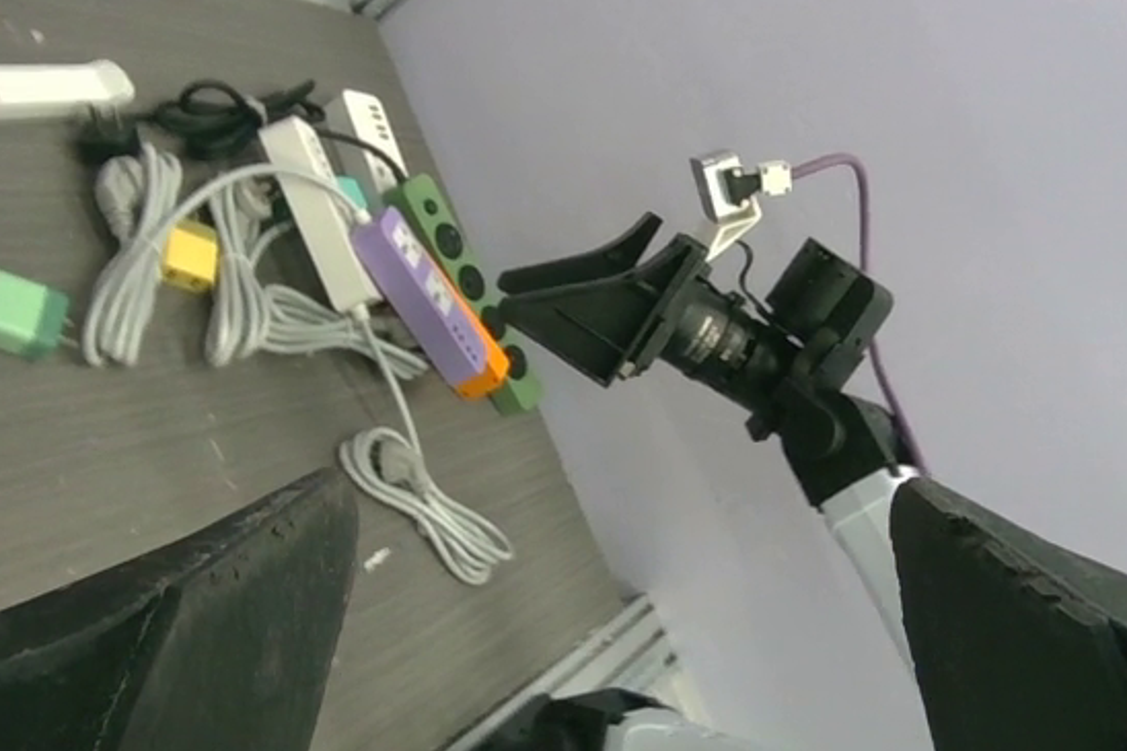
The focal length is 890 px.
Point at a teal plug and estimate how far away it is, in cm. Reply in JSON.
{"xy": [15, 319], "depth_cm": 52.3}
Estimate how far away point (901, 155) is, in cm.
77.4
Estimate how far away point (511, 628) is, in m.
0.789
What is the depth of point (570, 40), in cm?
90.4
